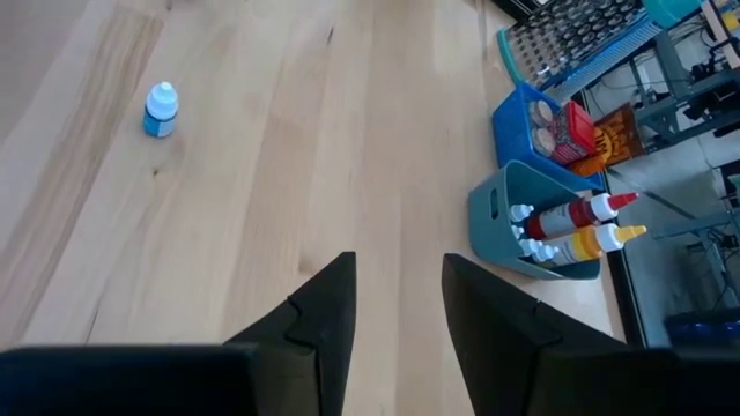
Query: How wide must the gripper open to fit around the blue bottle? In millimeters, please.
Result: Approx. 19mm.
